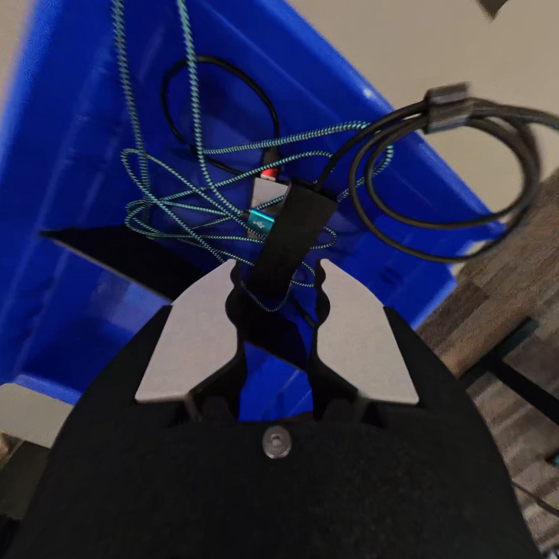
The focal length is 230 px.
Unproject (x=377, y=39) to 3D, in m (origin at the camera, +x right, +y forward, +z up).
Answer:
(0.073, 0.174, 0.178)

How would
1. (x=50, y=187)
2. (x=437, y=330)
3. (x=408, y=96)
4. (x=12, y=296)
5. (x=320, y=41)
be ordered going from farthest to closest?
1. (x=437, y=330)
2. (x=408, y=96)
3. (x=12, y=296)
4. (x=50, y=187)
5. (x=320, y=41)

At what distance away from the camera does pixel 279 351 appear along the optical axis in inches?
6.93

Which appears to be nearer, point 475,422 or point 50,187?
point 475,422

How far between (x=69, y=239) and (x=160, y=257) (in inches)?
2.24

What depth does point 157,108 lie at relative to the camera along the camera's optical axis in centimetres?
15.1

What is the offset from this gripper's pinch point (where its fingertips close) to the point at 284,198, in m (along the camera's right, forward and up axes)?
(0.004, 0.011, 0.044)

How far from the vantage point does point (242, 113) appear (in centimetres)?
18.1

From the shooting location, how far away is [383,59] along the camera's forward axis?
17.8 centimetres

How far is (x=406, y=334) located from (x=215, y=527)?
71 millimetres

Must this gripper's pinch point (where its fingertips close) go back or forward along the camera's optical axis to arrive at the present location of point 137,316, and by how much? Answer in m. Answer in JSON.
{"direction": "forward", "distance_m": 0.088}

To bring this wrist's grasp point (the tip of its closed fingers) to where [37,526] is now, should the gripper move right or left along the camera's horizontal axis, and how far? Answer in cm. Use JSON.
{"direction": "left", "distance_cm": 4.2}

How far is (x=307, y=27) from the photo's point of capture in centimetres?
9.0

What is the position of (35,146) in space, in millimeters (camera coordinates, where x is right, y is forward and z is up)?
(-106, 101, 58)

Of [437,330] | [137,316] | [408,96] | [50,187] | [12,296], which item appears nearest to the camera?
[50,187]

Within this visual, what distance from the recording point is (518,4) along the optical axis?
0.564 ft

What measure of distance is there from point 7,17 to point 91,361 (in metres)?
0.259

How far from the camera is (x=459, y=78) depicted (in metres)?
0.185

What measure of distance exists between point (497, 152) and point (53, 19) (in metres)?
0.298

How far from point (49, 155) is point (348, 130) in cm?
14.6

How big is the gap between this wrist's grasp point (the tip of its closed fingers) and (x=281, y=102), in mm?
94

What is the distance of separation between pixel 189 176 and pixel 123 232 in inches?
2.72

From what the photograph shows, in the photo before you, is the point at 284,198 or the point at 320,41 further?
the point at 284,198

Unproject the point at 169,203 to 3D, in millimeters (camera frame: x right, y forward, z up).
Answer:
(-84, 178, 58)

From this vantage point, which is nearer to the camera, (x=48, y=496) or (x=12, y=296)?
(x=48, y=496)

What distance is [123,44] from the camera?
0.350 feet

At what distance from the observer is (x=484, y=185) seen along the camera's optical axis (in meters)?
0.215
